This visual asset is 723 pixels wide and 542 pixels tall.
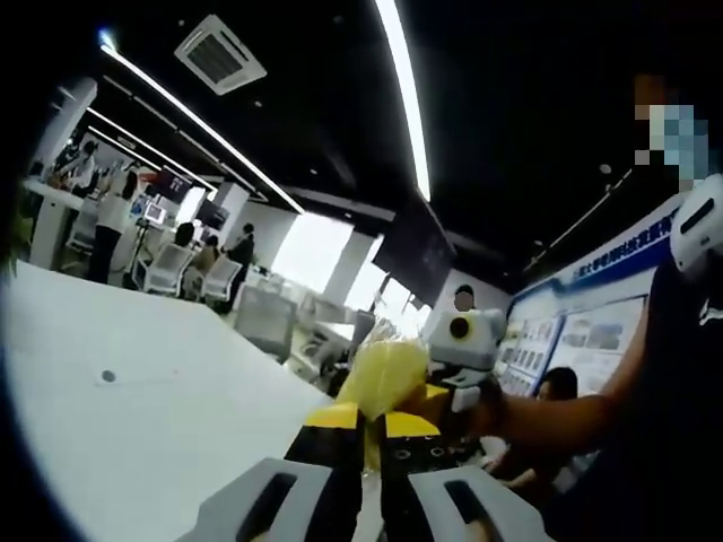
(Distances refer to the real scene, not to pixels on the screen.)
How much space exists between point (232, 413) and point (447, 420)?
0.504 metres

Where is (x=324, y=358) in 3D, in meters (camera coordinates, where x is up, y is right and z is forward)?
(-0.642, -0.479, 2.241)

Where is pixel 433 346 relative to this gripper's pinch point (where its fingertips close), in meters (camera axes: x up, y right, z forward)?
(-0.009, 0.069, 0.133)

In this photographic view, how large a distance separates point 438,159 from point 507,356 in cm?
267.5

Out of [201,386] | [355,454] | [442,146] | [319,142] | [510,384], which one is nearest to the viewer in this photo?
[355,454]

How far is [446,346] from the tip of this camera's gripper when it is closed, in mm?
149

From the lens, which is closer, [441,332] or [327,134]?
[441,332]

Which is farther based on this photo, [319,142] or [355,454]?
[319,142]

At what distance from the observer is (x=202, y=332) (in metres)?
0.750

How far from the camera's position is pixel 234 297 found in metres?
3.086

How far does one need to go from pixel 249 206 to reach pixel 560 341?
22.449 ft

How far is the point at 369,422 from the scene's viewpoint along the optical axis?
104mm

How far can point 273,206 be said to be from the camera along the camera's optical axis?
531.9 centimetres

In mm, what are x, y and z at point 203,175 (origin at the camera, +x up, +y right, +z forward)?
(3316, -4810, 4876)

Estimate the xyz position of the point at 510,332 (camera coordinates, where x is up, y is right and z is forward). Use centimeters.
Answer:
(-61.2, 209.0, 321.6)

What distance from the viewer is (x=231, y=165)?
160.87 inches

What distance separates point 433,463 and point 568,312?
2579 mm

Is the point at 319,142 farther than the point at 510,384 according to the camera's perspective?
Yes

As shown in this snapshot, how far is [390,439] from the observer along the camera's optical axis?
76mm

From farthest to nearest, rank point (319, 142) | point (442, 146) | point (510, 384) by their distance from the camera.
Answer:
1. point (319, 142)
2. point (510, 384)
3. point (442, 146)

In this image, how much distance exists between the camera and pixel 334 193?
409.4 cm

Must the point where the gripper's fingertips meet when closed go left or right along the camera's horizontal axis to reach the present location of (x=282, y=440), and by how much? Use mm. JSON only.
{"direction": "left", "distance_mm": 211}

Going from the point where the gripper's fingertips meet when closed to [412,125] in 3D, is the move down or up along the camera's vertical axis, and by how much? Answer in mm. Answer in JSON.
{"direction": "up", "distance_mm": 1315}

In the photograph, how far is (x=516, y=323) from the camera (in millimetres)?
3110

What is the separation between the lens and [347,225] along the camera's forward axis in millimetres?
4959

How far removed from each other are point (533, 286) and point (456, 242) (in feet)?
4.518

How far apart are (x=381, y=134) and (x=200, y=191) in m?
5.454
